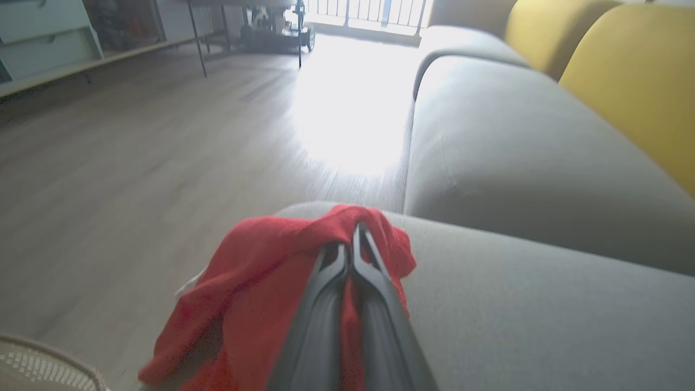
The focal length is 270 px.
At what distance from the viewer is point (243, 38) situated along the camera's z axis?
2226mm

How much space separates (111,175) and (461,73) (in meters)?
1.306

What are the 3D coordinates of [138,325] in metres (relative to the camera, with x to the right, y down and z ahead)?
(-0.450, 0.299, 0.558)

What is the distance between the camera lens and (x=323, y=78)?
1824 millimetres

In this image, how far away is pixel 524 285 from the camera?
0.269 m

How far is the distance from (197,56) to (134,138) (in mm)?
1275

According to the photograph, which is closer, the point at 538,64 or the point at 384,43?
the point at 538,64

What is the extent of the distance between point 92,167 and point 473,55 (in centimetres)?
170.5

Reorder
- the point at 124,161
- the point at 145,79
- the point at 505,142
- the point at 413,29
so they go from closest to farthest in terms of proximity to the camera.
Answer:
1. the point at 505,142
2. the point at 124,161
3. the point at 145,79
4. the point at 413,29

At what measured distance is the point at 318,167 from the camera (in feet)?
3.377

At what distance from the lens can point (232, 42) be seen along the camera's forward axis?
7.582 ft

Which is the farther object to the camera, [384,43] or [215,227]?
[384,43]

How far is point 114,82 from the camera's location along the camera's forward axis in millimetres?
1550

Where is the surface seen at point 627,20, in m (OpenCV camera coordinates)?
(0.958, -0.571, 0.823)

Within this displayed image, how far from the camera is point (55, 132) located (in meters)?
1.097

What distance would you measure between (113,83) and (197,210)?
4.495 ft

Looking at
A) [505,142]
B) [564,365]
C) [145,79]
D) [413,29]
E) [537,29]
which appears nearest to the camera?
[564,365]

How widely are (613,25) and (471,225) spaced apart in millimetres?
1062

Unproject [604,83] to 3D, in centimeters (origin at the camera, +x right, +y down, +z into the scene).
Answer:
(89.1, -36.1, 86.4)

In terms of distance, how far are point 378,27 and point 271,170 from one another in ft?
8.487

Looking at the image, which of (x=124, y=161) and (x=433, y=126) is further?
(x=124, y=161)

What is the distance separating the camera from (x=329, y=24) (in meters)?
2.929

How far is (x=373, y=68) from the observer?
6.918 ft
